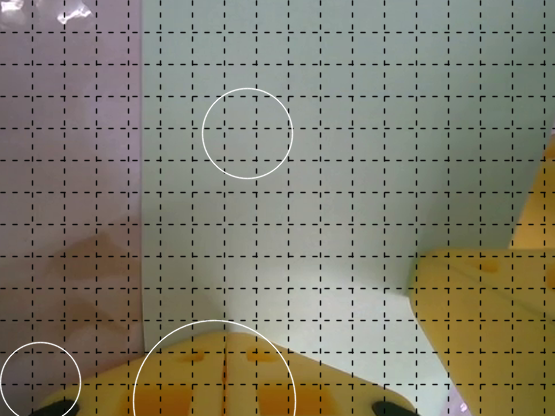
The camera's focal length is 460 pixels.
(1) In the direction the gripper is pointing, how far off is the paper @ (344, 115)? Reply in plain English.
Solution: In the gripper's forward direction, the gap from the tips to the paper @ (344, 115) measures 10 millimetres.
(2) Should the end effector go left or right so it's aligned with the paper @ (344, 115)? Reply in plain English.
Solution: The side of the gripper that the paper @ (344, 115) is on is the right.
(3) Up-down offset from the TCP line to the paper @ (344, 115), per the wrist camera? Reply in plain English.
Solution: The TCP, moving up or down in the tool frame to center on the paper @ (344, 115), needs to go 48 millimetres up.
